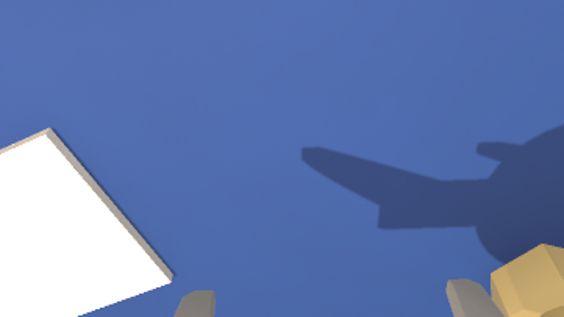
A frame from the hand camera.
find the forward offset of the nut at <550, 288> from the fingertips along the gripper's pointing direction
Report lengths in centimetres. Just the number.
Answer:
4.6
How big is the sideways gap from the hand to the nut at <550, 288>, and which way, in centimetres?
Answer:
right 8.2
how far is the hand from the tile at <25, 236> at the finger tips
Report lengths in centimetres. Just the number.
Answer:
12.2
